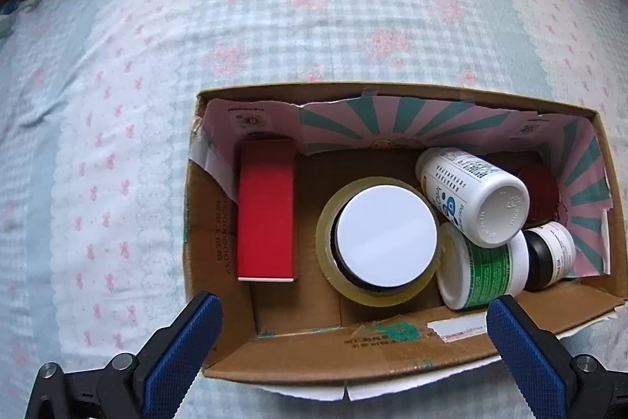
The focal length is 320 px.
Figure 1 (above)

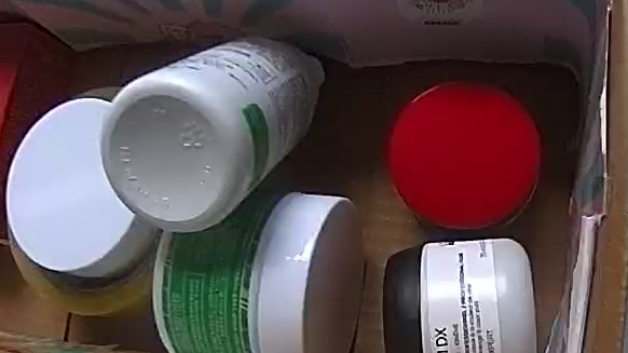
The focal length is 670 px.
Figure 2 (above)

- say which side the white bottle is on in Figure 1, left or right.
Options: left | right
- right
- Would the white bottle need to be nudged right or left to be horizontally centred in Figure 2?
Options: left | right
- right
